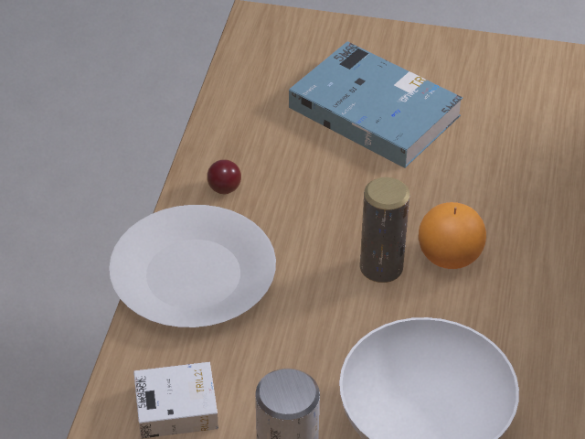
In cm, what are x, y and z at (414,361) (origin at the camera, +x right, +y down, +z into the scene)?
(13.8, 16.1, 160.9)

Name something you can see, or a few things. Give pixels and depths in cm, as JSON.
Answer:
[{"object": "can", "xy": [384, 229], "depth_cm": 164.8}, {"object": "box", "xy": [175, 400], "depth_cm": 155.7}]

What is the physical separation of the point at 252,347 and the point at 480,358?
26.4 cm

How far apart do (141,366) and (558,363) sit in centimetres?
48.1

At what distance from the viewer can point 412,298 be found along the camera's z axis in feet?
5.585

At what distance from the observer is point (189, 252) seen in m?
1.747

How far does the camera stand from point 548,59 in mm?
2020

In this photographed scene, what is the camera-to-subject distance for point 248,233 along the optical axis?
1.754 metres

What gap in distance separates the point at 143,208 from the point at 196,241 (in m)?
0.918

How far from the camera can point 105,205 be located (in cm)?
267.0

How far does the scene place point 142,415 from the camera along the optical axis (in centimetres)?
154.2

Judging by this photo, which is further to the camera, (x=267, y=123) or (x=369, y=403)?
(x=267, y=123)

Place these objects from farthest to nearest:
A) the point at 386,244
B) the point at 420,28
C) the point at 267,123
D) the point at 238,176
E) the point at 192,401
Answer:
the point at 420,28 > the point at 267,123 > the point at 238,176 > the point at 386,244 > the point at 192,401

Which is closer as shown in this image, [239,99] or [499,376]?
[499,376]

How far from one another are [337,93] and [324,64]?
0.064 meters

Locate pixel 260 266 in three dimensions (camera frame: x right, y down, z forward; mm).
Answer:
(-38, 57, 1717)

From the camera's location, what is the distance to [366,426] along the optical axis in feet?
5.074

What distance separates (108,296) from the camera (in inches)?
98.80
